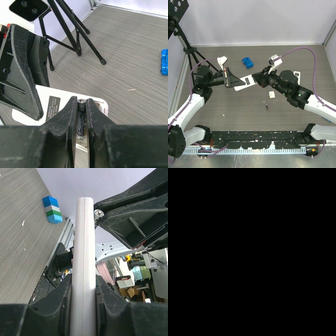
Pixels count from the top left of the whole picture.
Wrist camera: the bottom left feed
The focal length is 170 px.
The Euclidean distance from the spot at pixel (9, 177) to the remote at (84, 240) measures 514 mm.
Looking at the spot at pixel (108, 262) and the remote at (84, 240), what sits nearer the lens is the remote at (84, 240).
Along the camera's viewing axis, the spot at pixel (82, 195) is 770 mm out.
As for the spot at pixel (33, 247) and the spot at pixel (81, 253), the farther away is the spot at pixel (33, 247).
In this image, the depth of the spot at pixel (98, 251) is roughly 575 mm.
